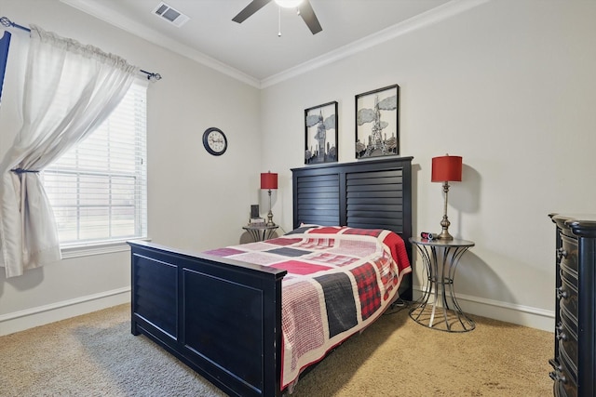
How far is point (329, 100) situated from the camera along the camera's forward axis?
3531 mm

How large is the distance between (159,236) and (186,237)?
1.06 ft

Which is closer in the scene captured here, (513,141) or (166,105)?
(513,141)

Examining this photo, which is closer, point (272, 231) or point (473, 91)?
point (473, 91)

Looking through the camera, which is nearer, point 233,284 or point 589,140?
point 233,284

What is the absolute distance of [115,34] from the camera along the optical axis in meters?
2.75

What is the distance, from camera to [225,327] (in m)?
1.44

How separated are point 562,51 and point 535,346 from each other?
7.46 feet

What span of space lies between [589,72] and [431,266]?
1.98m

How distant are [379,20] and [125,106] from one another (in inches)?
111

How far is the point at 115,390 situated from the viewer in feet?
5.02

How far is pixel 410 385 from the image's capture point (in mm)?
1567

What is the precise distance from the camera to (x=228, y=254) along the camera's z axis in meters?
2.31

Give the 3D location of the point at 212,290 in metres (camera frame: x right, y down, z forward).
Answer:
(-0.47, 0.51, 1.52)

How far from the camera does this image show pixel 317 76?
365 cm

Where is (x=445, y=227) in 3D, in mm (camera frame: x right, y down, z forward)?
(1337, 261, 2480)

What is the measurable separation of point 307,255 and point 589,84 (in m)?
2.54

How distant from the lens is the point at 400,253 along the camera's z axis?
263 cm

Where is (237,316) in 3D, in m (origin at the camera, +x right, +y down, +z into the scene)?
(-0.31, 0.60, 1.39)

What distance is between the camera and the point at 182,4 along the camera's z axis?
258cm

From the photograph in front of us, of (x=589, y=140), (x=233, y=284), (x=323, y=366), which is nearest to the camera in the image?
(x=233, y=284)

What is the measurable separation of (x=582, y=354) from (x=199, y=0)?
3469 millimetres

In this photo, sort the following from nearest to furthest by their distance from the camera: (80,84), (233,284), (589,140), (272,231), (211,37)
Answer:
(233,284), (589,140), (80,84), (211,37), (272,231)
